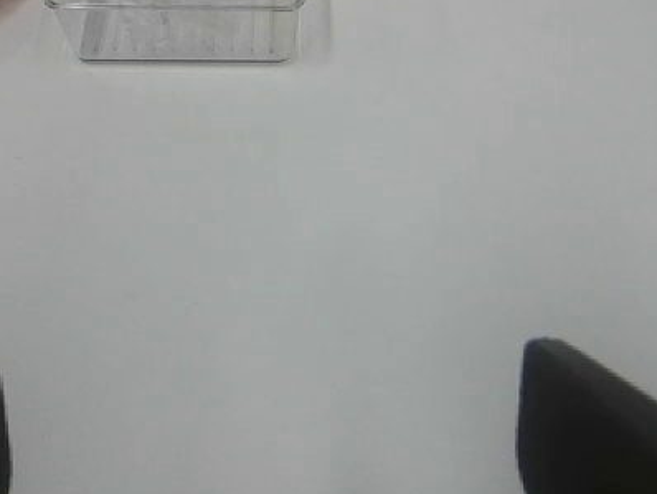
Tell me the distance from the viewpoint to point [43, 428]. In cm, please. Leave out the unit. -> 33.1
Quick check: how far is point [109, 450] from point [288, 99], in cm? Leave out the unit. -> 19.7
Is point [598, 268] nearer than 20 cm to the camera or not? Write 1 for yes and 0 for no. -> 0
